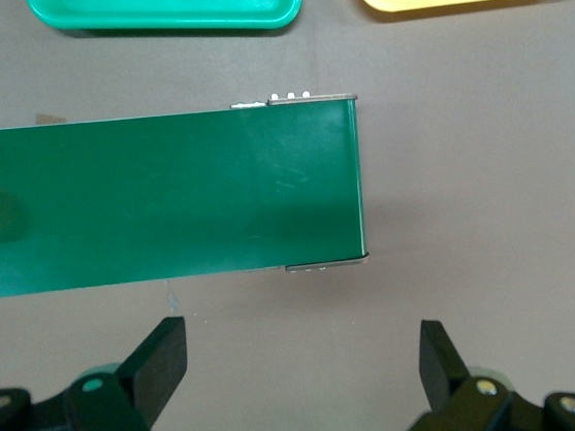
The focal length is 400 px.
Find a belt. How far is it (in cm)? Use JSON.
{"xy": [176, 198], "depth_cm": 35.8}
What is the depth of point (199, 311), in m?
0.447
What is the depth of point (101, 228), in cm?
35.5
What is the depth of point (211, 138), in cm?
35.4
